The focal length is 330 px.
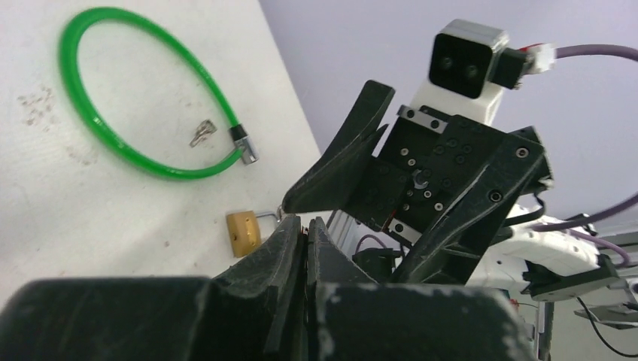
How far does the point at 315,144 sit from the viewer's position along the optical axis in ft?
2.475

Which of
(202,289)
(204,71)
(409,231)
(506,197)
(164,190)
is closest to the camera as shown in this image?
(202,289)

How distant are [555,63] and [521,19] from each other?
119mm

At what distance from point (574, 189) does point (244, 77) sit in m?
0.778

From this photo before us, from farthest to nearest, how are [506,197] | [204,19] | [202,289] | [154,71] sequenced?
[204,19] > [154,71] > [506,197] > [202,289]

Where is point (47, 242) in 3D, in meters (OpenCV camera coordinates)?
(-0.200, 0.043, 0.238)

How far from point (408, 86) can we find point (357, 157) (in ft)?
1.797

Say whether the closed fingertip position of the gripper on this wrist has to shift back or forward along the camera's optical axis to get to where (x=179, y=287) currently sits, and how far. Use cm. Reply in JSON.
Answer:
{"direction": "back", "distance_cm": 11.6}

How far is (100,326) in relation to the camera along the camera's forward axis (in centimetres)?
3.1

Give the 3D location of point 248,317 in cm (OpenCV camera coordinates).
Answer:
(-1.0, 1.9, 4.6)

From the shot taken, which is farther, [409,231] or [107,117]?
[107,117]

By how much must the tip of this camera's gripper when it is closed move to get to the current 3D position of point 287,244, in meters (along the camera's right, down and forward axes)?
(-0.004, 0.002, -0.045)

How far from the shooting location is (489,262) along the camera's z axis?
19.19 inches

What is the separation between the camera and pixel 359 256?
56.1cm

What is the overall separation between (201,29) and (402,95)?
43.8cm

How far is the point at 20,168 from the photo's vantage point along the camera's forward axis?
234 mm

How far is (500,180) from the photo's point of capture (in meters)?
0.186

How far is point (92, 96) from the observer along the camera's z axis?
0.974 feet

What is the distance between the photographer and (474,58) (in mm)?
213

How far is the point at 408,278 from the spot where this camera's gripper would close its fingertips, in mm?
57

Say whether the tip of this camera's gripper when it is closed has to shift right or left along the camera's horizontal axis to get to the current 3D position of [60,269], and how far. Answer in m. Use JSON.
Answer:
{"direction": "left", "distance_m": 0.187}

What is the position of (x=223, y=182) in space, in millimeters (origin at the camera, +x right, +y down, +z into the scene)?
(-124, -3, 434)

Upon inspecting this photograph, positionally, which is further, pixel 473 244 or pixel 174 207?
pixel 174 207

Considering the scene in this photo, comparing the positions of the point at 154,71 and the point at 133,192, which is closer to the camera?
the point at 133,192

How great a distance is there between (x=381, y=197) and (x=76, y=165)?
0.252m

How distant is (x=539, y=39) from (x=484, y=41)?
575mm

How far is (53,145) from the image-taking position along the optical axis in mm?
257
